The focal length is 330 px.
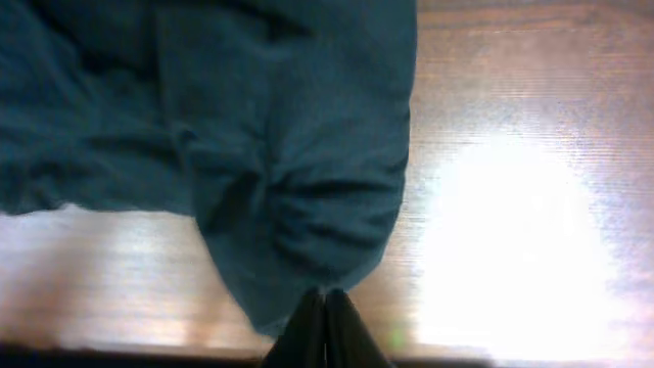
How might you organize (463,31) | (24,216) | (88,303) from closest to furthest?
(463,31) < (24,216) < (88,303)

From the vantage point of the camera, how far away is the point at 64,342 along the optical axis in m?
0.360

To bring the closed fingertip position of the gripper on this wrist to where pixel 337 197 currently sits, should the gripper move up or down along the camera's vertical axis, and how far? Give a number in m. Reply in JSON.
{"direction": "up", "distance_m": 0.025}

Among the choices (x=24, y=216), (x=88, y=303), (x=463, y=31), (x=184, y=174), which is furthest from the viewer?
(x=88, y=303)

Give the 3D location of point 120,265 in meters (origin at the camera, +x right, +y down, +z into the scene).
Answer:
(-0.187, 0.076, 0.302)

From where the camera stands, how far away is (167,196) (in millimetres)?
245

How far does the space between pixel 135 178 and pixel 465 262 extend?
265 mm

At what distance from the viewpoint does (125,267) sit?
30.2cm

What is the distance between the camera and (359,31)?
18.8 cm

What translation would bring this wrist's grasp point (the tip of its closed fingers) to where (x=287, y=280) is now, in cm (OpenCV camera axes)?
(-2.6, 3.6, 14.4)

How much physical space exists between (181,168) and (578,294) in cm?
33.4

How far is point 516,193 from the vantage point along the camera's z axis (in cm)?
24.0

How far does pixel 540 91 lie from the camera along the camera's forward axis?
207 mm

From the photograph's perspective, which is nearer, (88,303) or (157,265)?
(157,265)

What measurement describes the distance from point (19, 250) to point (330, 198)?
0.300m

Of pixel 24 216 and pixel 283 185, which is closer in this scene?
pixel 283 185

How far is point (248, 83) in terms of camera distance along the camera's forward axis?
0.202 m

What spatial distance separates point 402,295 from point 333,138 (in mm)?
165

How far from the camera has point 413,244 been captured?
0.267 m

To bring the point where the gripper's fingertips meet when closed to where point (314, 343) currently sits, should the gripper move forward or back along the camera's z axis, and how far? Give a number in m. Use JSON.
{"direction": "back", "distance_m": 0.030}

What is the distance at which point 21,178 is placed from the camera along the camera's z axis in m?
0.244

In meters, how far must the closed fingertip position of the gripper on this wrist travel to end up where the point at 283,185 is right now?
0.136

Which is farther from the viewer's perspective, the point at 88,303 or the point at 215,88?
the point at 88,303

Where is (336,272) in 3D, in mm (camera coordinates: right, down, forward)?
(9, 64, 238)

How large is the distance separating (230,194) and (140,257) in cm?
13.5

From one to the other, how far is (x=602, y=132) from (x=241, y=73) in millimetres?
236

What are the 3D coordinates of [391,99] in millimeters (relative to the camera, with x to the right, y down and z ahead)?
(41, -51, 202)
